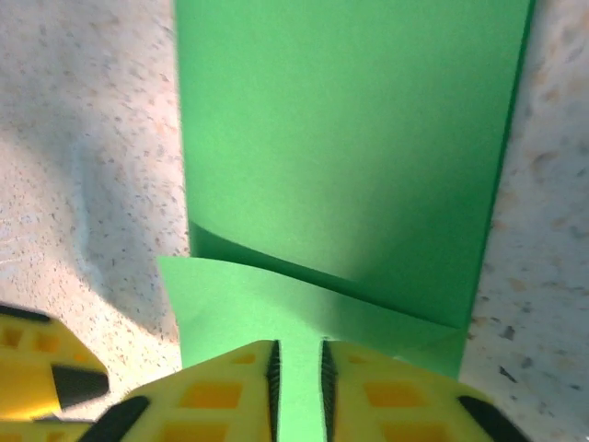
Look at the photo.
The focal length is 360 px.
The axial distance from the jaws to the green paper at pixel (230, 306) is 0.040 meters.
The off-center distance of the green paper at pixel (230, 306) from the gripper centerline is 0.026 meters to the left.
